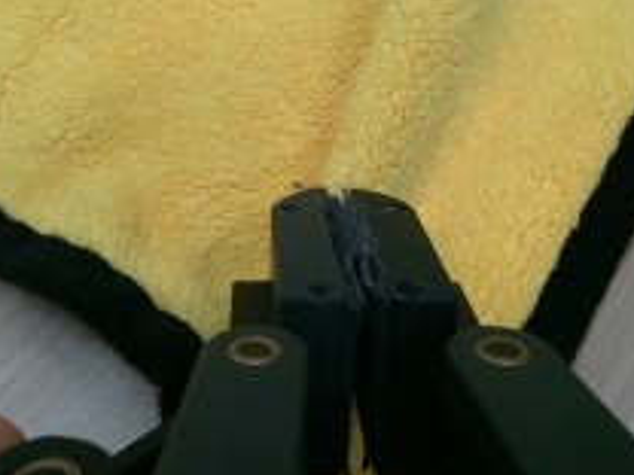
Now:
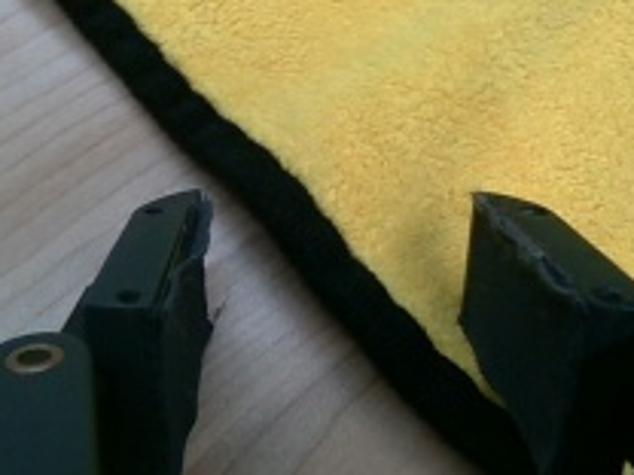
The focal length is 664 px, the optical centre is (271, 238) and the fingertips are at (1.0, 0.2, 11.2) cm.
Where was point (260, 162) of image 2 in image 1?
[57, 255]
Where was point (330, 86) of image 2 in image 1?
[121, 157]
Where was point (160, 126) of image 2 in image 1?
out of view
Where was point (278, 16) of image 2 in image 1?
[57, 88]
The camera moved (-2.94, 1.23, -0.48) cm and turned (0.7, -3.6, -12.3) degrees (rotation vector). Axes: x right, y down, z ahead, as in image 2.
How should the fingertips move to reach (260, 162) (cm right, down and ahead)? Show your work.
In image 1: (57, 255)
Lens distortion: small
With the camera's turn undone = (57, 255) rotated by (-0.7, 3.6, 12.3) degrees = (102, 222)
Parallax in x = 102 - 260 = -158 px
Pixels from centre = 102 - 271 = -169 px
Depth = (focal length · move right - pixels from centre · move ahead) / parallax = (664 · (-2.94) - (-169) · (-0.48)) / (-158) = (-1952.16 - 81.12) / (-158) = -2033.28 / (-158) = 12.9 cm
Right of the camera = (x - centre x) · depth / focal length = (260 - 271) · 12.9 / 664 = -0.2 cm
Down from the camera = (y - centre y) · depth / focal length = (162 - 238) · 12.9 / 664 = -1.5 cm
From the fingertips = (right, down, depth) - fingertips = (-0.2, -1.5, 12.9) - (1.0, 0.2, 11.2) = (-1.2, -1.7, 1.7) cm
If I closed now, would that point be between the fingertips? no
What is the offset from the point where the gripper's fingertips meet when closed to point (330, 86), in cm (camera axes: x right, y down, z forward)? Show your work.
In image 1: (121, 157)
Lens distortion: small
With the camera's turn undone = (121, 157) rotated by (-0.7, 3.6, 12.3) degrees = (184, 141)
Parallax in x = 184 - 330 = -146 px
Pixels from centre = 184 - 271 = -87 px
Depth = (focal length · move right - pixels from centre · move ahead) / parallax = (664 · (-2.94) - (-87) · (-0.48)) / (-146) = (-1952.16 - 41.76) / (-146) = -1993.92 / (-146) = 13.7 cm
Right of the camera = (x - centre x) · depth / focal length = (330 - 271) · 13.7 / 664 = 1.2 cm
Down from the camera = (y - centre y) · depth / focal length = (86 - 238) · 13.7 / 664 = -3.1 cm
From the fingertips = (right, down, depth) - fingertips = (1.2, -3.1, 13.7) - (1.0, 0.2, 11.2) = (0.2, -3.3, 2.5) cm
If I closed now, would that point be between the fingertips? no
